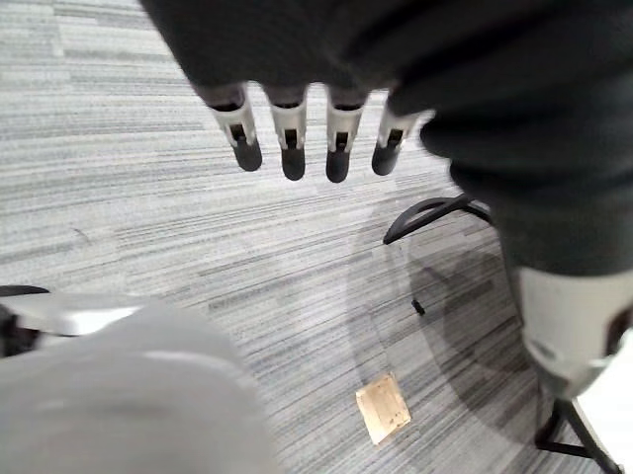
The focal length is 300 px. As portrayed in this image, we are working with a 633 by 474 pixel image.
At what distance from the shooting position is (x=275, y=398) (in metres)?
0.543

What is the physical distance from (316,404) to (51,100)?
0.751 meters

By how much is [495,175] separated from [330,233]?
25.97 inches

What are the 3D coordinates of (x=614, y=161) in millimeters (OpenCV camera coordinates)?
(52, -15, 54)

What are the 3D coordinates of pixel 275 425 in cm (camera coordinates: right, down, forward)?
(-8.8, 31.6, 52.8)

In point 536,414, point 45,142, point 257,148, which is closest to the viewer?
point 257,148

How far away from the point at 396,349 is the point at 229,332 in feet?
1.247

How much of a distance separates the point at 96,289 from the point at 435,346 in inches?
28.41

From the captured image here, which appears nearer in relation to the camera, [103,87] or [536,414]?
[103,87]

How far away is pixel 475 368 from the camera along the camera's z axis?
2.565 ft

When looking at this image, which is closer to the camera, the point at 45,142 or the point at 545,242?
the point at 545,242

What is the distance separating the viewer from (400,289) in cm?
76.4

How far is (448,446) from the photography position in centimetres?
66.6

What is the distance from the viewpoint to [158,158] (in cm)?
59.8

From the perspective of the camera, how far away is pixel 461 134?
68mm

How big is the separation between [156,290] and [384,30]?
56.5cm

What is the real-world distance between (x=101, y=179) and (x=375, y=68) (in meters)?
0.635

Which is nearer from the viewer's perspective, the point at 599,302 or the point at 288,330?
the point at 599,302

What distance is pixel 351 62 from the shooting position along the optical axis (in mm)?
62

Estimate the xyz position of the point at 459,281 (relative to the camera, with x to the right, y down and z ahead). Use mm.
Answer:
(392, 103, 873)

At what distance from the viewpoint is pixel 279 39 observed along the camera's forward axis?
6.2 cm

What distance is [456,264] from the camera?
89.7 centimetres

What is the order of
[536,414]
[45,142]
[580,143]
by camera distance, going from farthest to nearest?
1. [536,414]
2. [45,142]
3. [580,143]
